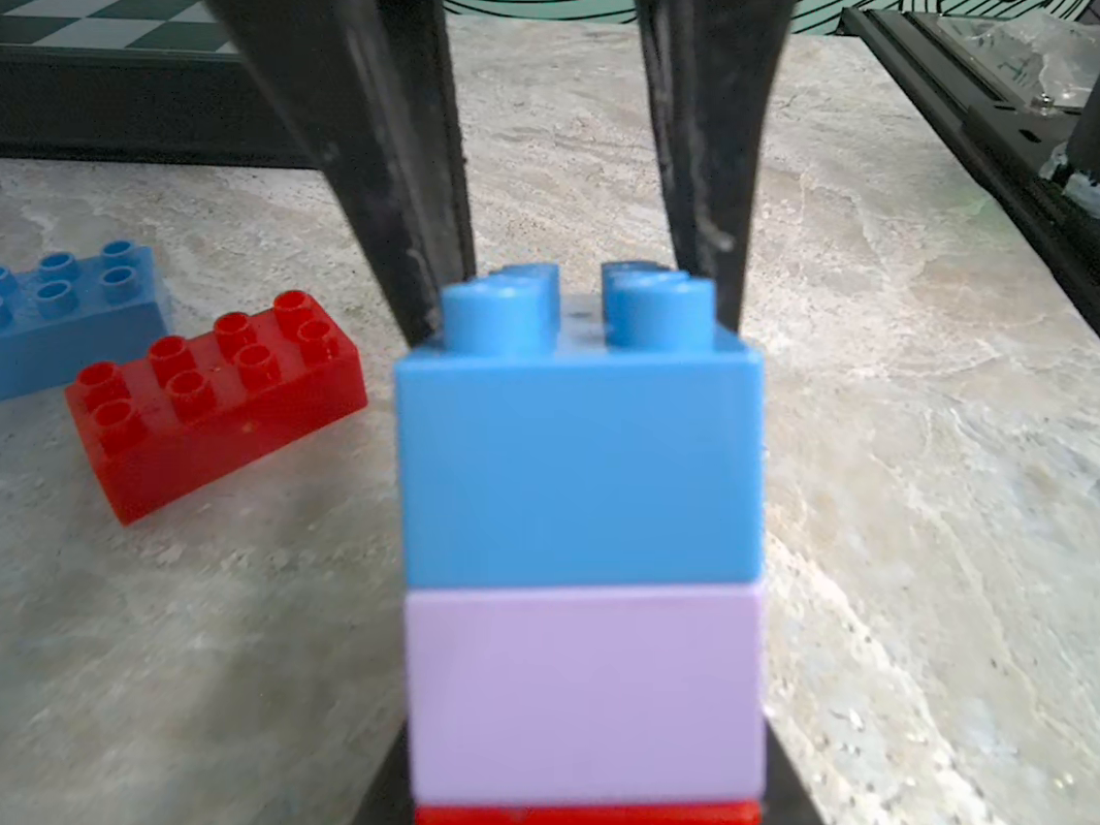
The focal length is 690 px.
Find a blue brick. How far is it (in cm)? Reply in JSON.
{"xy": [0, 339], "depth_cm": 18.4}
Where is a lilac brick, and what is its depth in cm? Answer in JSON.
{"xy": [584, 695], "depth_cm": 6.4}
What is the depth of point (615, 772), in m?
0.065
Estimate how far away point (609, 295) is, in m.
0.070
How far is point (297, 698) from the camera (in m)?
0.133
